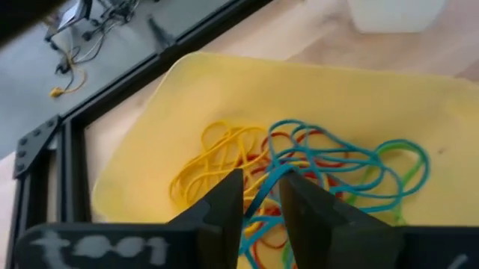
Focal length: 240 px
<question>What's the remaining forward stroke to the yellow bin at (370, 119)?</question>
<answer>~77 mm</answer>
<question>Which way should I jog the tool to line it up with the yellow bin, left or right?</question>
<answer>right</answer>
